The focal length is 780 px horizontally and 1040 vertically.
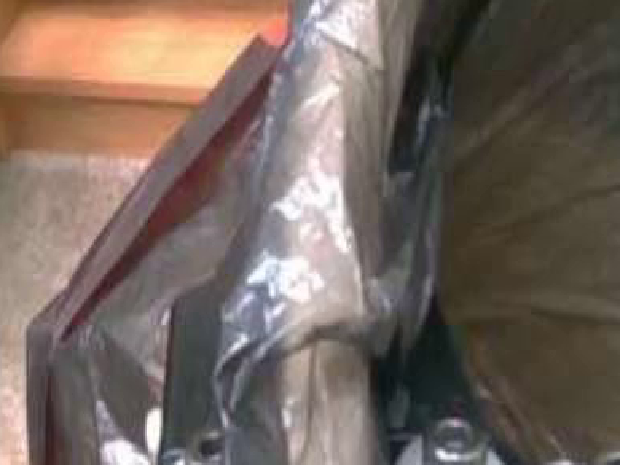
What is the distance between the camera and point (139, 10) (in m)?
0.694

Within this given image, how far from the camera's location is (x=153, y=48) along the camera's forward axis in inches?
26.12

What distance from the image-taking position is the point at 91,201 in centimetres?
65.9

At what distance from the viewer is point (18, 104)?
2.205 feet

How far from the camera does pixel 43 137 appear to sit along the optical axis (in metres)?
0.686

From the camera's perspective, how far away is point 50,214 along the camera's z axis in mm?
652
